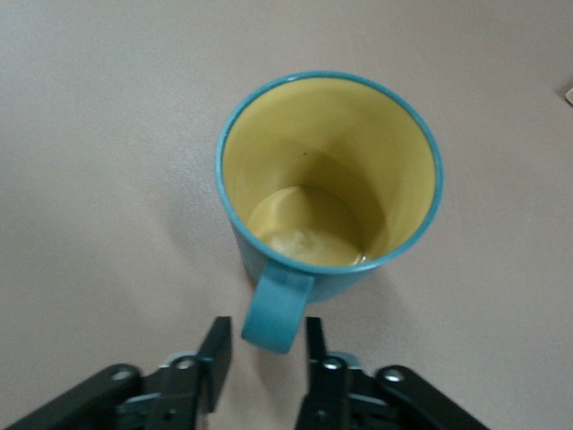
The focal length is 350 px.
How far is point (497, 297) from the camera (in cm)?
20.8
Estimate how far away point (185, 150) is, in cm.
23.2
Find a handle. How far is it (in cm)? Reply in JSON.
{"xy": [283, 290], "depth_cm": 11.5}
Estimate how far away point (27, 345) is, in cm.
18.1
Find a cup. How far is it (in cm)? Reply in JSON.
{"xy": [329, 165], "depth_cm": 19.6}
